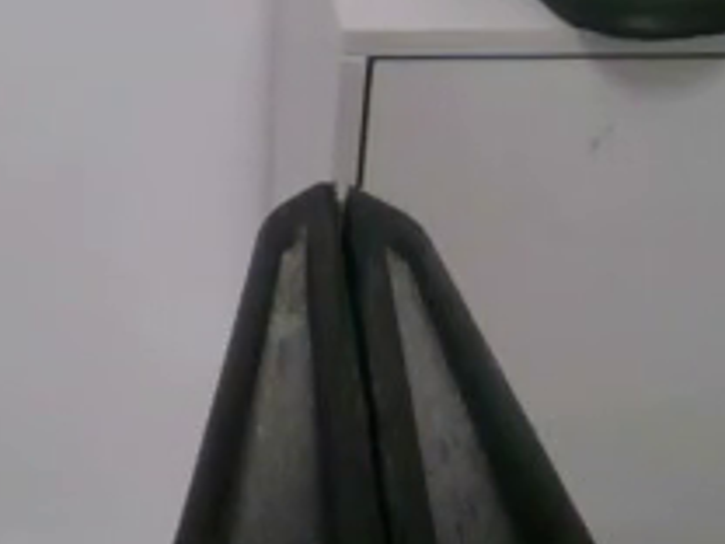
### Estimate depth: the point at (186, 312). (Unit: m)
0.653 metres.

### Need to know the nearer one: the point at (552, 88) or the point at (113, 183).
The point at (552, 88).

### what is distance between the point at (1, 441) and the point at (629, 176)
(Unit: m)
0.487 metres.

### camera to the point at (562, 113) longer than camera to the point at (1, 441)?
No.

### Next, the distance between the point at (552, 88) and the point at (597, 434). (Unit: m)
0.149 metres.

